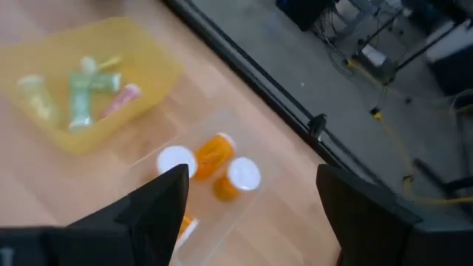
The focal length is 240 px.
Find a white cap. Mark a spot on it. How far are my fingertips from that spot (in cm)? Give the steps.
Where the fingertips would meet: pixel (260, 173), depth ≈ 10.9 cm
White cap: pixel (176, 155), depth ≈ 28.0 cm
Forward = object depth - fingertip depth = 28.0 - 10.9 = 17.1 cm
Right of the fingertips ≈ -8.1 cm
Down from the fingertips ≈ 0.8 cm
Straight-line distance = √(forward² + right² + down²) = √(17.1² + (-8.1)² + 0.8²) = 18.9 cm
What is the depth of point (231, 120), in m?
0.432
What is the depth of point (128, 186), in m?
0.301
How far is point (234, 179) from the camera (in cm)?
30.0
